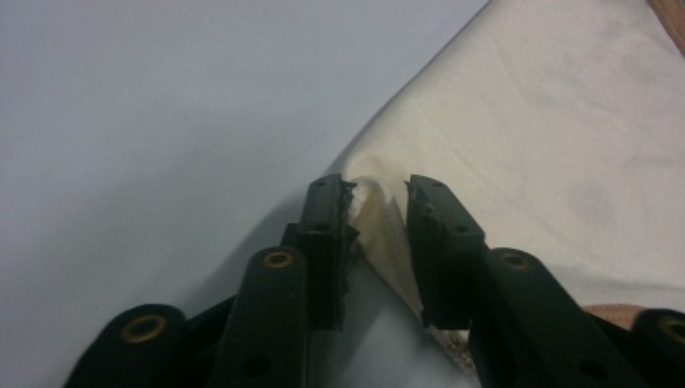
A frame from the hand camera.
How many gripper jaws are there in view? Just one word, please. Two
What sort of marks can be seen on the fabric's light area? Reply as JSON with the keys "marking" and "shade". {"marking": "faint blotchy spots", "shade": "greyish"}
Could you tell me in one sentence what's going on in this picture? A dark two-fingered gripper is positioned around the edge of a cream-coloured piece of fabric with some brown areas, lying on a plain pale surface.
Less than 120 mm from the camera: is that where pixel [566, 327] is? Yes.
In this picture, how far from the camera is pixel [582, 172]? Around 146 mm.
Which one's nearer, pixel [193, 157] or the cream cloth at pixel [564, 122]? Pixel [193, 157].
